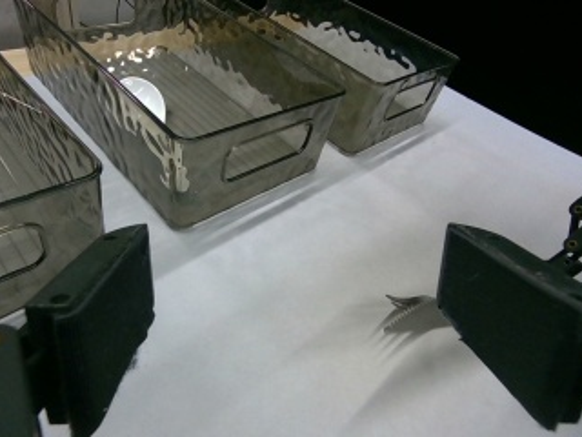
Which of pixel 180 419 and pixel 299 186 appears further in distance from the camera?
pixel 299 186

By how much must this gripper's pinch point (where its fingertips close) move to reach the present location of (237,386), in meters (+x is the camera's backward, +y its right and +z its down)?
(-0.090, -0.030, 0.080)

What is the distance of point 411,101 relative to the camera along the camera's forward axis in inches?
15.82

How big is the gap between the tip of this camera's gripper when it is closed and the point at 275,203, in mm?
200

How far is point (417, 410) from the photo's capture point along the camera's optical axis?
220 mm

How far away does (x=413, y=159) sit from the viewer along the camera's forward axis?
40.9 cm

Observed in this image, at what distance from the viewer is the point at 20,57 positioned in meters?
0.375

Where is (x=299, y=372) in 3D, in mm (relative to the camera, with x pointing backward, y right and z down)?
(-219, 4, 85)

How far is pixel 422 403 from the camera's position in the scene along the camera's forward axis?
0.225 metres

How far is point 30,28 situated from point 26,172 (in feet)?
0.461

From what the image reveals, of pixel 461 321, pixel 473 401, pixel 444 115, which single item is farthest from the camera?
pixel 444 115

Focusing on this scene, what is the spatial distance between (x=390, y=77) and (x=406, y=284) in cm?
29.3

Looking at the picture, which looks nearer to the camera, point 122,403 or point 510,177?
point 122,403

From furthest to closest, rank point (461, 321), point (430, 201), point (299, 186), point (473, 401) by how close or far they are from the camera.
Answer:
point (430, 201), point (299, 186), point (473, 401), point (461, 321)

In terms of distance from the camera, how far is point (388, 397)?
0.727 ft

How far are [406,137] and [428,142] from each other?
2.5 cm

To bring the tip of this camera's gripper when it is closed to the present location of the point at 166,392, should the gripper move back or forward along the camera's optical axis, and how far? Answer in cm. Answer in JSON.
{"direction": "forward", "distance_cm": 7.9}

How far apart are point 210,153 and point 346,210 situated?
135 millimetres

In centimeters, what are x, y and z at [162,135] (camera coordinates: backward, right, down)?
(-22.4, -7.4, -4.8)

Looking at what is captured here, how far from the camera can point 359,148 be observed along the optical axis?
0.382 m

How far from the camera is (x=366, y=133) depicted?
14.75 inches

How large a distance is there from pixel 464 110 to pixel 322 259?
35.7 centimetres

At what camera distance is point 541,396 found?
72 mm

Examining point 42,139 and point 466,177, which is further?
point 466,177

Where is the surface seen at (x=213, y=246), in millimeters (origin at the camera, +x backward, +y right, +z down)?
(-266, -53, 19)

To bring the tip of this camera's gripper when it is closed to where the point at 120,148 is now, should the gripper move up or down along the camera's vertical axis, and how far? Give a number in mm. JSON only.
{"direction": "up", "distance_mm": 58}

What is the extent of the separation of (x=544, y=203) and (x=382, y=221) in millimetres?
196
